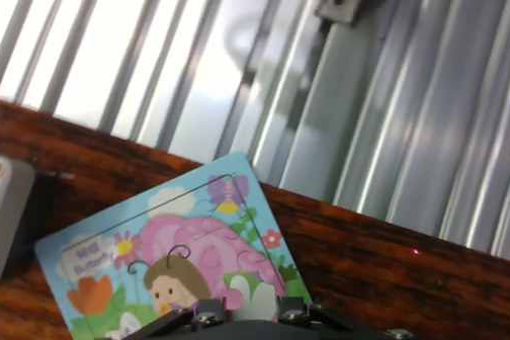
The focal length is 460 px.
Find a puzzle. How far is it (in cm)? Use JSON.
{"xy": [182, 246], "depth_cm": 30.0}
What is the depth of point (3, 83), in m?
0.307
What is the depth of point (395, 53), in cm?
32.8
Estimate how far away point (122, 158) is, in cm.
30.7
